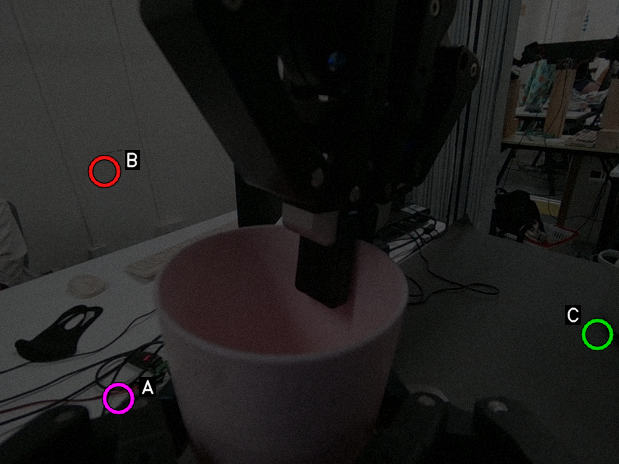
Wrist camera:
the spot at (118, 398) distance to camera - 62 cm
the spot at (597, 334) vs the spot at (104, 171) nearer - The spot at (597, 334)
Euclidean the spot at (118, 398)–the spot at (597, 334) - 87 cm
